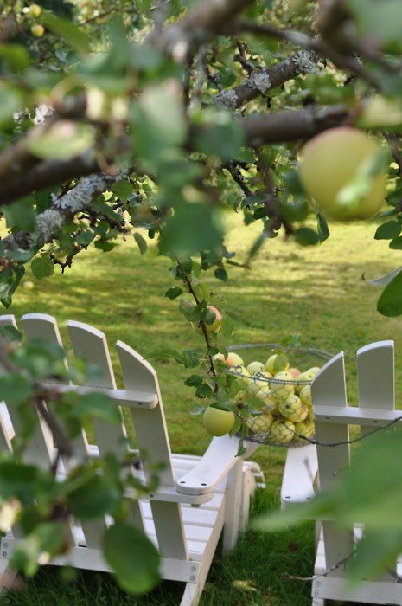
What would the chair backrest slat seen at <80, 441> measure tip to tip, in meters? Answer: 0.76 m.
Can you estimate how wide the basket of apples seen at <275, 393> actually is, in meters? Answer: 0.36 m.
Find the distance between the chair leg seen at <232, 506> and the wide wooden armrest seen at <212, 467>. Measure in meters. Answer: 0.42 m.
